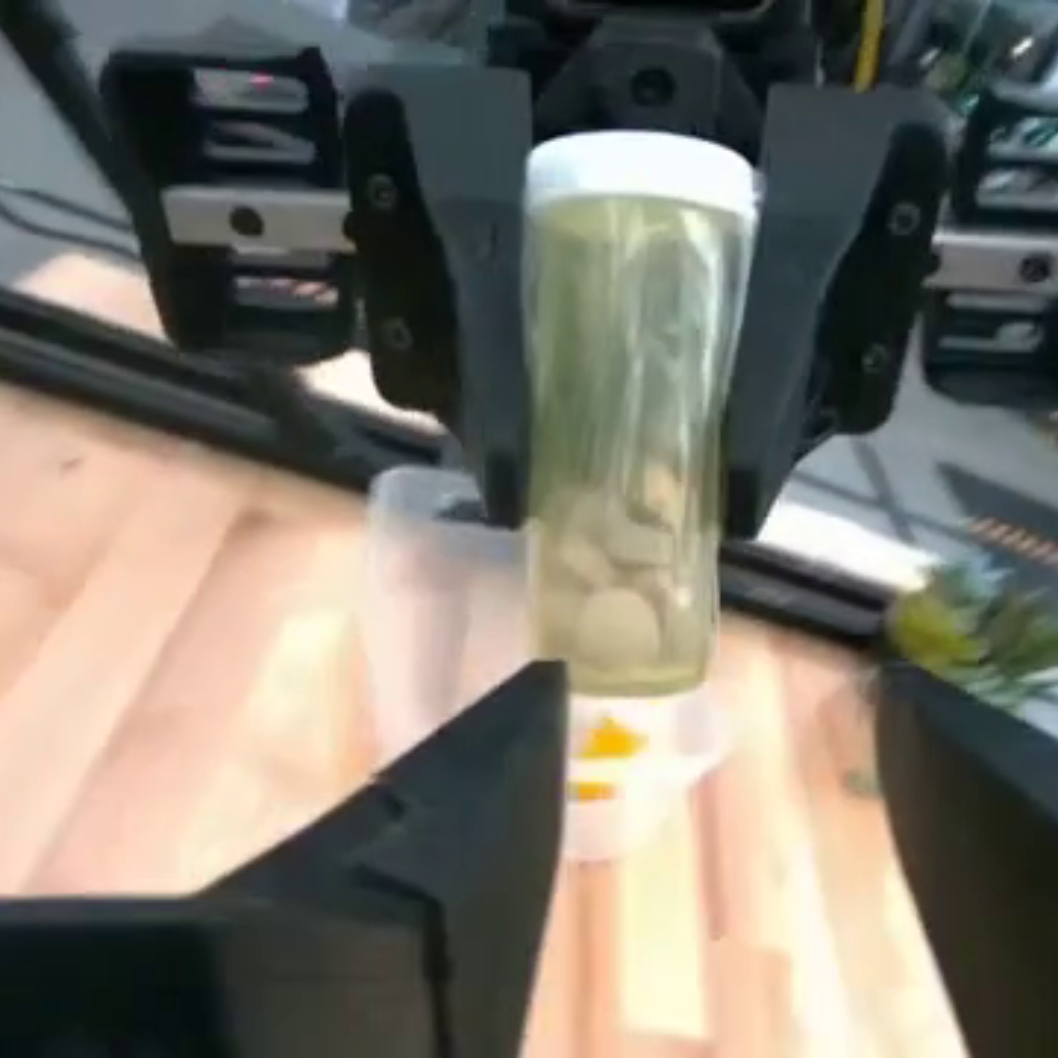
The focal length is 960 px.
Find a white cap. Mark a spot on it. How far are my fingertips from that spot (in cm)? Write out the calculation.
Where the fingertips would meet: at (734, 697), depth ≈ 10.9 cm
White cap: at (671, 166), depth ≈ 10.4 cm
Ahead = object depth - fingertip depth = 10.4 - 10.9 = -0.5 cm
Right of the fingertips ≈ -0.7 cm
Down from the fingertips ≈ -5.9 cm
Total distance = √(ahead² + right² + down²) = √((-0.5)² + (-0.7)² + (-5.9)²) = 6.0 cm
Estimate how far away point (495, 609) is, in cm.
56.1
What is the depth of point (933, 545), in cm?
294.1
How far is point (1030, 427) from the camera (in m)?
4.36
